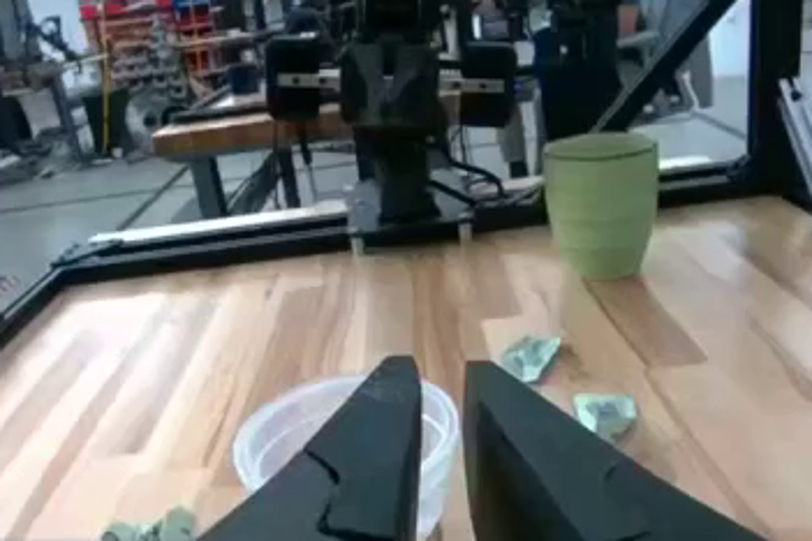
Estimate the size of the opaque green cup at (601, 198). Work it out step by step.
Real size: about 11.6 cm
Edges: (601, 135), (601, 278)
Size in the image = 278 - 135 = 143 px
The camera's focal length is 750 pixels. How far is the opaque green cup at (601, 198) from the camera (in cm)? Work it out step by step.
Depth = focal length * real size / size in the image = 750 * 11.6 / 143 = 60.8 cm
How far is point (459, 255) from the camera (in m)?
0.709
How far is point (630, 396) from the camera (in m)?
0.439
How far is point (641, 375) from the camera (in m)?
0.463
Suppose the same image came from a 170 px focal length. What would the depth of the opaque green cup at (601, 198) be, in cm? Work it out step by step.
Depth = focal length * real size / size in the image = 170 * 11.6 / 143 = 13.8 cm
